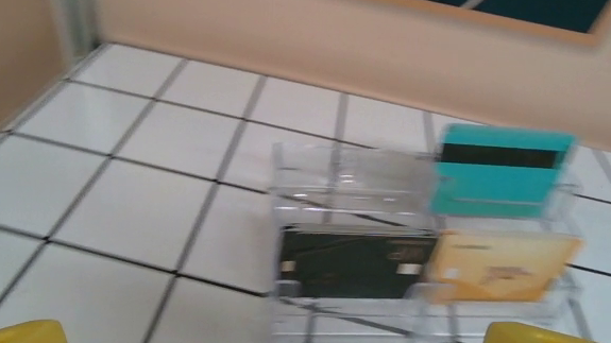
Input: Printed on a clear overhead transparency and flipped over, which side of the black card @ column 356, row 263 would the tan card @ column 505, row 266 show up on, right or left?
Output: left
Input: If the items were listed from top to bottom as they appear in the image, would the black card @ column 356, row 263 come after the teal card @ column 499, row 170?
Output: yes
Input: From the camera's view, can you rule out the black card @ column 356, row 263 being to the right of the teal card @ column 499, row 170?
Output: yes
